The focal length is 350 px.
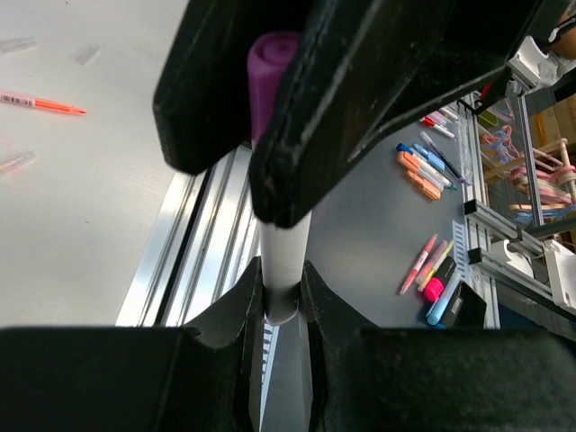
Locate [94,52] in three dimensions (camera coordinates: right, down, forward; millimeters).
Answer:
(-231, -197, 409)

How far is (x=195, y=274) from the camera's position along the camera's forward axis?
0.39 metres

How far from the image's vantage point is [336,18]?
37 mm

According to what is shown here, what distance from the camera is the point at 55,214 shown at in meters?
0.33

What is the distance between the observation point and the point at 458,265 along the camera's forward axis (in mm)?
645

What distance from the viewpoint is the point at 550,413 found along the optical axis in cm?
2.9

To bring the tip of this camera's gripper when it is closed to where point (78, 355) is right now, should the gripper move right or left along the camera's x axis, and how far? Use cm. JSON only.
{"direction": "left", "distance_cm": 1.8}

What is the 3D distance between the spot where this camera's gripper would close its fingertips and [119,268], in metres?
0.26

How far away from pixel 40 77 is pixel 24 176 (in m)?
0.12

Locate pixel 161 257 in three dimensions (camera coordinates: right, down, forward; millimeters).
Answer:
(-137, 41, 374)

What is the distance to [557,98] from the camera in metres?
3.78

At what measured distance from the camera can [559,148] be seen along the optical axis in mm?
2047

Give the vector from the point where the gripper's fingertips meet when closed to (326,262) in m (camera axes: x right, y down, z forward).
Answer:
(0.053, 0.040, 0.337)

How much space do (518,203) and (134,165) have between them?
6.898ft

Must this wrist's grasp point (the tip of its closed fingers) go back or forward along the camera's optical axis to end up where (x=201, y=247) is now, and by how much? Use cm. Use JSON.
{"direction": "forward", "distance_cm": 25.3}

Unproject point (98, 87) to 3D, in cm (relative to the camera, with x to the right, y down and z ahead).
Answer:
(-21.9, -15.1, 39.8)

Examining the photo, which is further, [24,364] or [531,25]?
[531,25]

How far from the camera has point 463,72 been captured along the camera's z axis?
77 mm

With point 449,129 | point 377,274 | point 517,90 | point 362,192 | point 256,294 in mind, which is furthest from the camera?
point 517,90

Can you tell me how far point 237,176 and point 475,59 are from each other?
0.40 m

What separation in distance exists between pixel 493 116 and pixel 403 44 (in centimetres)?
277.4

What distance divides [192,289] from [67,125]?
21.7 cm

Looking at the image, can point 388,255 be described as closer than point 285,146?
No

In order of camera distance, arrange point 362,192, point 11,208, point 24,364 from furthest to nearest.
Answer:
point 362,192
point 11,208
point 24,364

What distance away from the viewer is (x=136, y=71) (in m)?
0.43

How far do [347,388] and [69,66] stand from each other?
1.531 ft

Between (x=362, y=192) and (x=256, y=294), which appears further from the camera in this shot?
(x=362, y=192)
